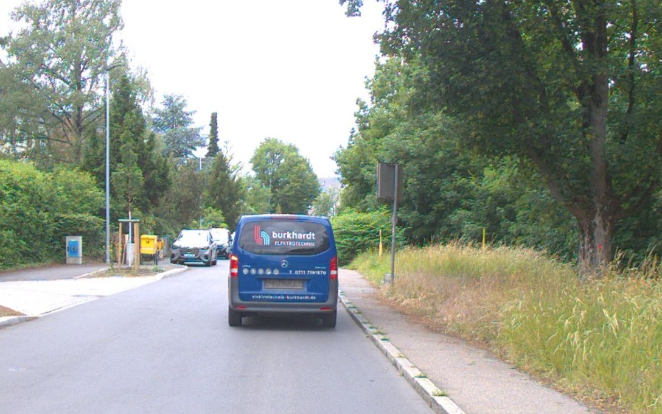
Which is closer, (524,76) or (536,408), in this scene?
(536,408)

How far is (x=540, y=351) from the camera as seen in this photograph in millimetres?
11508

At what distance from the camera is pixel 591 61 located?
65.2ft

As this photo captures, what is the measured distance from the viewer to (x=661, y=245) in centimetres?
3270

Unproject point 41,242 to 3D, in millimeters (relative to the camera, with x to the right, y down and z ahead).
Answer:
(-11698, 1370, 39291)

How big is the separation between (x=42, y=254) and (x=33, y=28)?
702 inches

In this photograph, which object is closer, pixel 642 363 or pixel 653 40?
pixel 642 363

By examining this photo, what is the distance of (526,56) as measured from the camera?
21125 millimetres

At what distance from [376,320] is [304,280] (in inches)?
85.1

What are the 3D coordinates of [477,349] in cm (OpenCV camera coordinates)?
(202, 187, 1357)

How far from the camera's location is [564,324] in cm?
1135

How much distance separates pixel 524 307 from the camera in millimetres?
11777

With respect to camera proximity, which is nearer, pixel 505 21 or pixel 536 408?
pixel 536 408

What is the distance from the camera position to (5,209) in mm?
33314

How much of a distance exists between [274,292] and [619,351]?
7122mm

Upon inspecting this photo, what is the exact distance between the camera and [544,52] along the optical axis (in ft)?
67.7

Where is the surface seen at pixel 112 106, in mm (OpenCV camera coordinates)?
(-11050, -4856, 49407)

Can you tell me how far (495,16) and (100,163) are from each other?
97.1 feet

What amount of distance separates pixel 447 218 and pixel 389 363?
123 ft

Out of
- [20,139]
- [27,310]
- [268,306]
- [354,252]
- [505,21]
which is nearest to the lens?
[268,306]

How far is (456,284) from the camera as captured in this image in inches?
748

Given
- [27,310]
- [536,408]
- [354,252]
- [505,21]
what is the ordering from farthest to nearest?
1. [354,252]
2. [505,21]
3. [27,310]
4. [536,408]

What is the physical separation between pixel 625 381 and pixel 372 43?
1729cm
